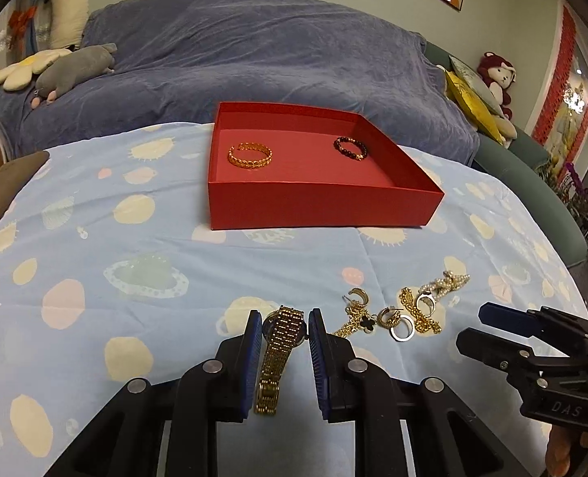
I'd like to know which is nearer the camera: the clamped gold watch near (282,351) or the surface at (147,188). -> The clamped gold watch near (282,351)
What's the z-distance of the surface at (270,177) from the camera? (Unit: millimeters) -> 287 mm
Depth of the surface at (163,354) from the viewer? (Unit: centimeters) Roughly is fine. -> 13 cm
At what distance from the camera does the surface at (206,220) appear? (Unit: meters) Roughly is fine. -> 0.22 m
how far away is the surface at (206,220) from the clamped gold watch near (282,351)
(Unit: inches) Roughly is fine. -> 6 in
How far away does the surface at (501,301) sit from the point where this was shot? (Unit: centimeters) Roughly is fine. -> 22 cm
